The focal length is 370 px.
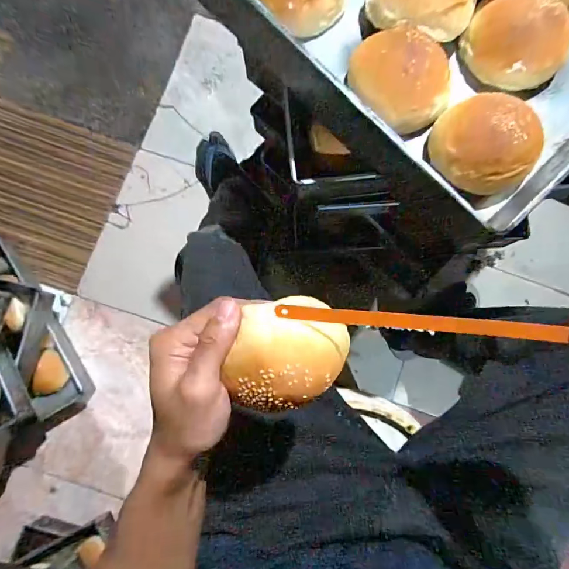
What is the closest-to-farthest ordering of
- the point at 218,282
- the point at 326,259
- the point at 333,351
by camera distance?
the point at 333,351 → the point at 218,282 → the point at 326,259

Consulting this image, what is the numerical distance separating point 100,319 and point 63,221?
0.31 meters

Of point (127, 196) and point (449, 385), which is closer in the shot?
point (449, 385)

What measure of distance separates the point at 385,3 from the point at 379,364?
718mm

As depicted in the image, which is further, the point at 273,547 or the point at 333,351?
the point at 273,547

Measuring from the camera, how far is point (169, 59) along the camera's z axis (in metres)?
1.09

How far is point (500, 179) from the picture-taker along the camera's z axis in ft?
1.13

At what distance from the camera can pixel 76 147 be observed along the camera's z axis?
107.1 cm

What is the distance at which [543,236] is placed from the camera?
3.047ft

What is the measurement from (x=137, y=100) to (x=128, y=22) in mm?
180

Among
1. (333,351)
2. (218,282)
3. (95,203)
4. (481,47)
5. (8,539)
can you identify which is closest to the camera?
(333,351)

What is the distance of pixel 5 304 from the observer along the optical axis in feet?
2.26

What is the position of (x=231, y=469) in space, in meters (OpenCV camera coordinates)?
(-0.059, 0.210, 0.411)

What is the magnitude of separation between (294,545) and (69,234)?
0.93 metres

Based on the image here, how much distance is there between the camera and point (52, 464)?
0.85 metres

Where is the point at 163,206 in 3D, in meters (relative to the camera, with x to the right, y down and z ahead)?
(-0.301, -0.192, 0.967)

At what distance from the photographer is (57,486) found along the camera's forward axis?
0.85 metres

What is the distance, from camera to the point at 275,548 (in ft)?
1.25

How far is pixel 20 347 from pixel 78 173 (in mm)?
524

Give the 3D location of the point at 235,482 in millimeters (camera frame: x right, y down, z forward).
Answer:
(-53, 223, 407)

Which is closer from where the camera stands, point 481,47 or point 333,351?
point 333,351

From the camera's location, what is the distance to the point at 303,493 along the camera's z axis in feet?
1.36

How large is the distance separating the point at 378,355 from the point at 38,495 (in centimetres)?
83.9
